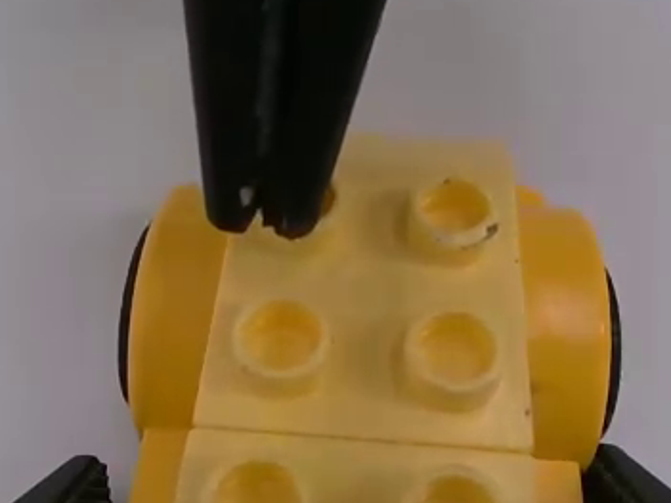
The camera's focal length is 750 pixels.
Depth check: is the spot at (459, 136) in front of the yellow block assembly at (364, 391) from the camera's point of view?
No
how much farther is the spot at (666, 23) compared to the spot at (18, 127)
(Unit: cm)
2.2 cm
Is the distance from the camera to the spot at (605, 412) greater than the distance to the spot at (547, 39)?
No
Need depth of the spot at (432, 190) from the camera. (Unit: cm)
8.2 cm
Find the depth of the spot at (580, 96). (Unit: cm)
14.8 cm
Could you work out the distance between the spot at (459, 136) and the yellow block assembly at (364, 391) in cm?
8.0 cm
